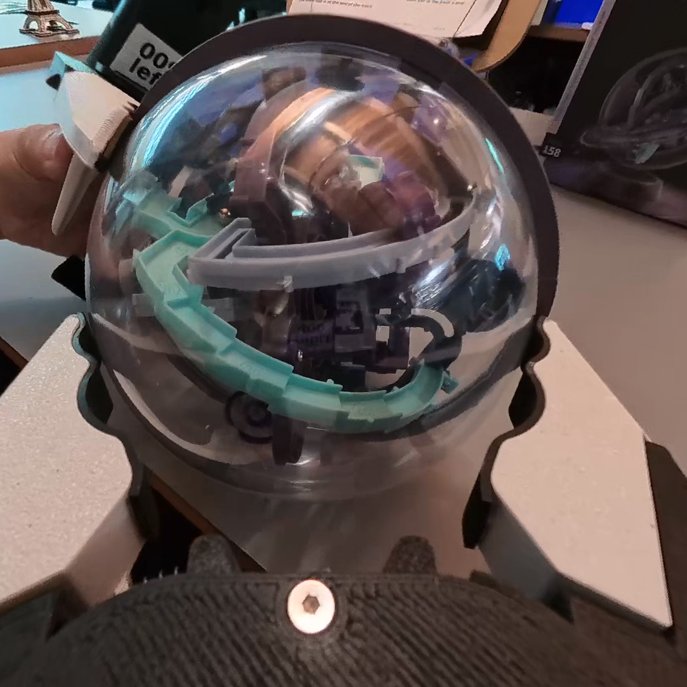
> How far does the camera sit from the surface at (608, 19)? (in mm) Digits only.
363
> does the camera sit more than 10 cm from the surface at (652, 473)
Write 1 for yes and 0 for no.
0
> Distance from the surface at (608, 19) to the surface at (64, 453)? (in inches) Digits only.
20.1
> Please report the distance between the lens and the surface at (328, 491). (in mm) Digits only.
118
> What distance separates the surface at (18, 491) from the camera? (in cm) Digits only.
6.3
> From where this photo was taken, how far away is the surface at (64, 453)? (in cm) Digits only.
7.0
